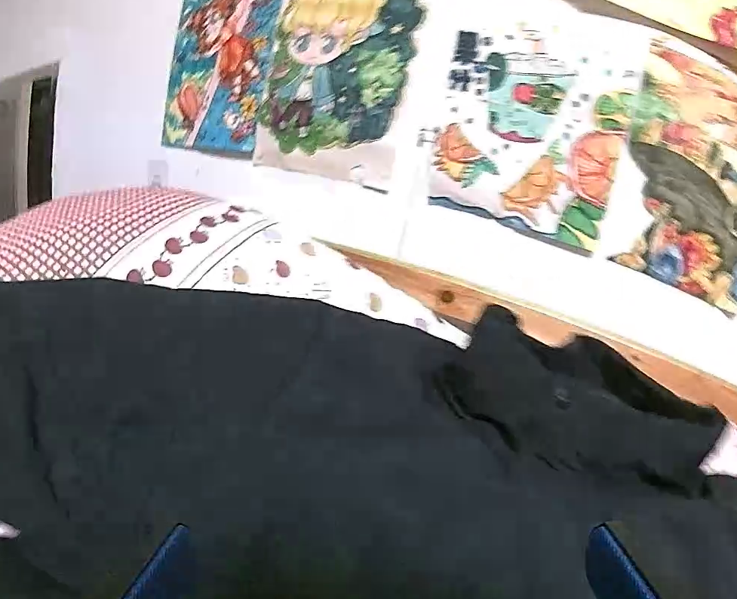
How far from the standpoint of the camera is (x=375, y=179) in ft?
2.606

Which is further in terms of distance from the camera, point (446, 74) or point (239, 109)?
point (239, 109)

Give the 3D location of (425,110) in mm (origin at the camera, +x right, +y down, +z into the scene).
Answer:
(89, -318, 729)

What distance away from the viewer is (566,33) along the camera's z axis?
0.605 meters

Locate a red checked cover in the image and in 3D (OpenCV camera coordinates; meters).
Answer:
(82, 234), at (-0.268, -0.074, 0.381)

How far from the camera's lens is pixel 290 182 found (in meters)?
0.856

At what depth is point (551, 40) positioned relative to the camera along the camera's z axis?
617 mm

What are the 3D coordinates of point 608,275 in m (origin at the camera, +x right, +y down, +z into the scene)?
(0.382, -0.052, 0.683)

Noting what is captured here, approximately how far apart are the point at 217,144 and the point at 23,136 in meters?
0.711

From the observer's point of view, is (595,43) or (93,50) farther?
(93,50)

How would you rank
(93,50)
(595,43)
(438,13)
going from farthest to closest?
1. (93,50)
2. (438,13)
3. (595,43)

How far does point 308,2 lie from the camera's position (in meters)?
0.742

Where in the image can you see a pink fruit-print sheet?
(263,260)

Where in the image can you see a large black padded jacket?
[323,426]

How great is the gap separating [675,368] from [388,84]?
651mm

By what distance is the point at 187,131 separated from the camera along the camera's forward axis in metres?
0.918

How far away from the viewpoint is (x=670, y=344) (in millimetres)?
662

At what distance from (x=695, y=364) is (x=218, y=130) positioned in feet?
3.265

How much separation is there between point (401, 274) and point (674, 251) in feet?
1.473

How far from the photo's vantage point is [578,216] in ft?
2.232
